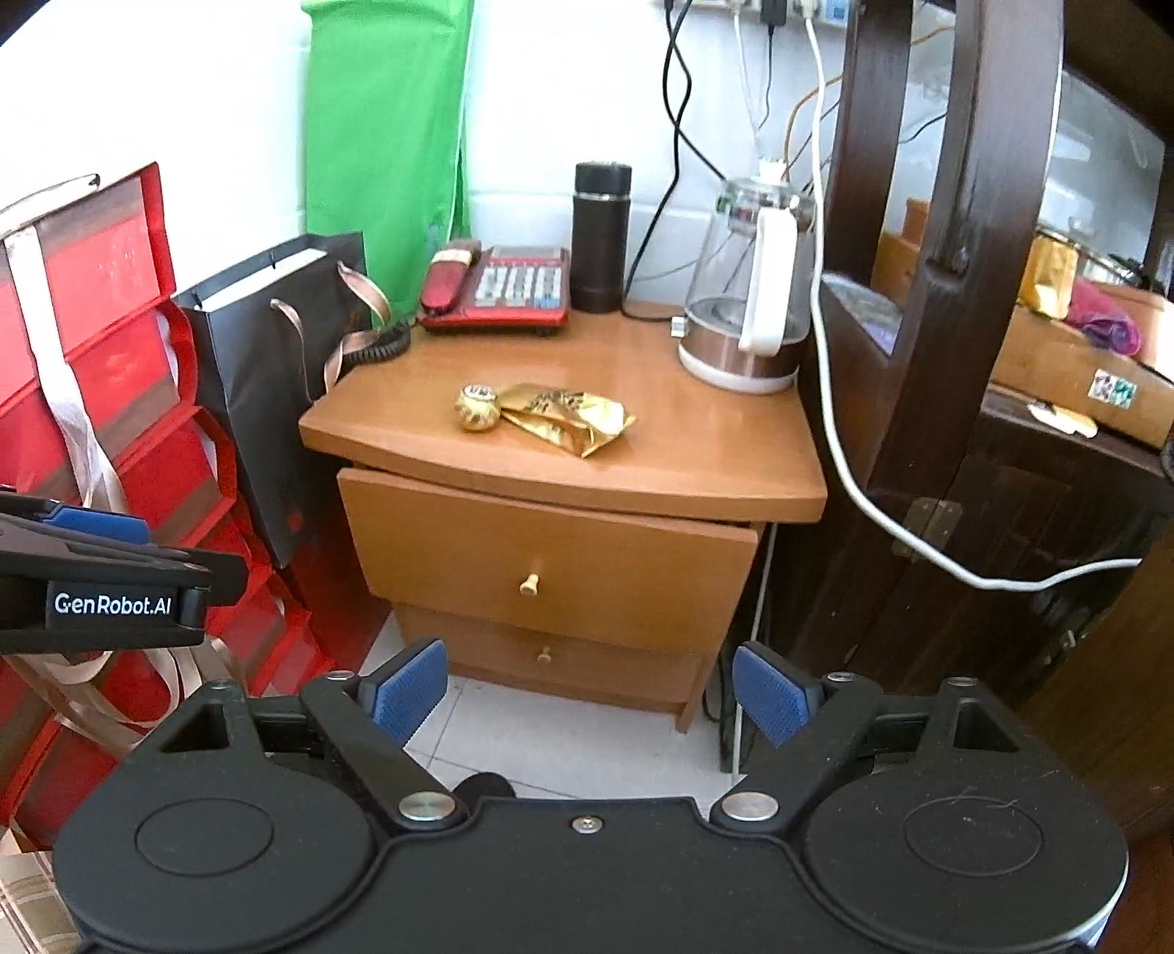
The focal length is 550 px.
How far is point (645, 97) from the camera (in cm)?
55.6
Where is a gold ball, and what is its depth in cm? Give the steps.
Pixel: (478, 406)
Opposite edges: (472, 384), (481, 432)
Size in pixels = √((481 - 472)² + (432 - 384)²) = 49 px
Real size ≈ 3.9 cm
Distance = focal length · real size / size in pixels = 550 · 3.9 / 49 = 43.8 cm
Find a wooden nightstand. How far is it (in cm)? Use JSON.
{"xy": [660, 470], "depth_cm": 41.9}
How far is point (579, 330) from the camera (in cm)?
61.9
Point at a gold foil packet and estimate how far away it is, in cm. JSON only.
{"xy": [569, 418], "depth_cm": 42.3}
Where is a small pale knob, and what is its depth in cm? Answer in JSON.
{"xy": [529, 583], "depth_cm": 46.8}
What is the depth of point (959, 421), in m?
0.32
